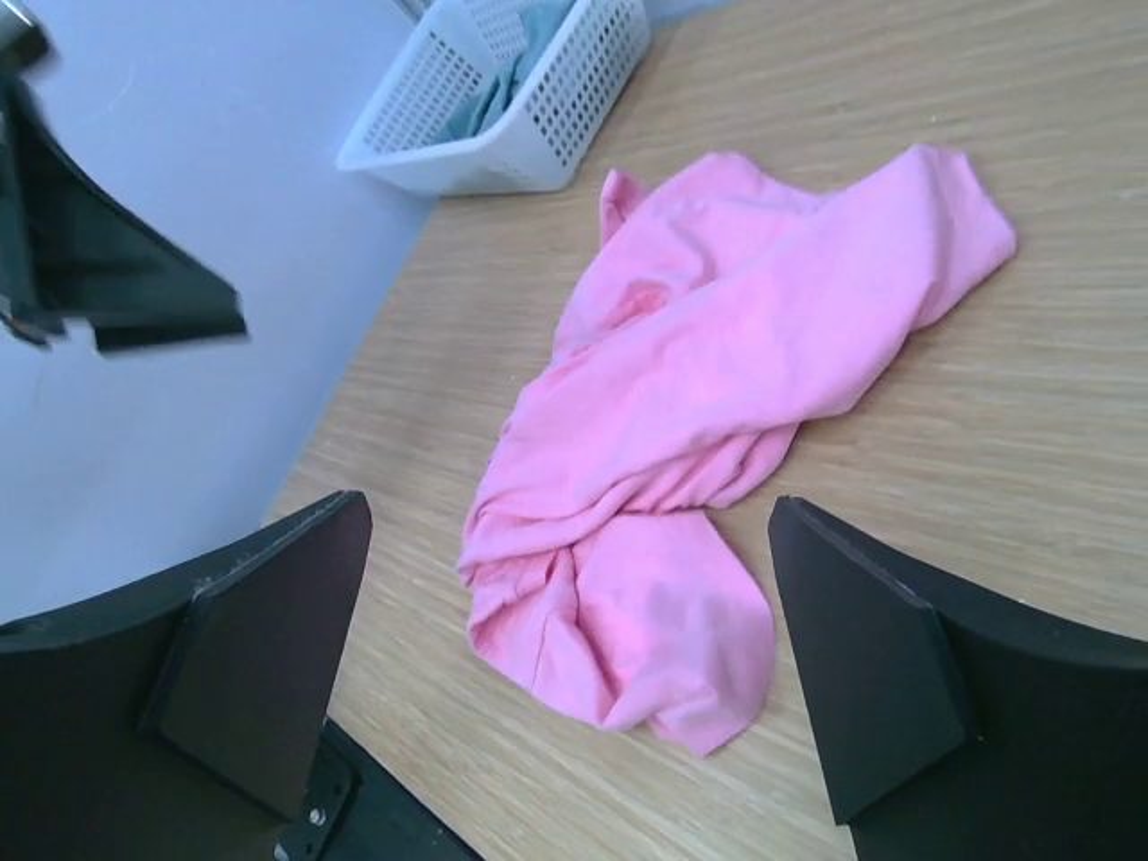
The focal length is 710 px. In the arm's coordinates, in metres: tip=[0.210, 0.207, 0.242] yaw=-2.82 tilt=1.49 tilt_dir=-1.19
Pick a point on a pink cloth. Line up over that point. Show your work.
Pink cloth: at (743, 304)
Spot straight below the gripper: (893, 712)
Error right in the picture ≈ -0.016 m
Error up in the picture ≈ 0.214 m
Picture right, in the arm's axes = (cos(yaw), sin(yaw)) = (cos(-2.82), sin(-2.82)) = (-0.949, -0.316)
Picture up, in the arm's axes = (-sin(yaw), cos(yaw)) = (0.316, -0.949)
Move = error right · picture right + error up · picture up = -0.016 · (-0.949, -0.316) + 0.214 · (0.316, -0.949) = (0.083, -0.198) m
Goal = tip + move = (0.210, 0.207) + (0.083, -0.198) = (0.293, 0.009) m
Length of the move = √(0.083² + (-0.198)²) = 0.215 m
Lined up before the move (within 0.02 m)? 0.215 ≥ 0.02, so no
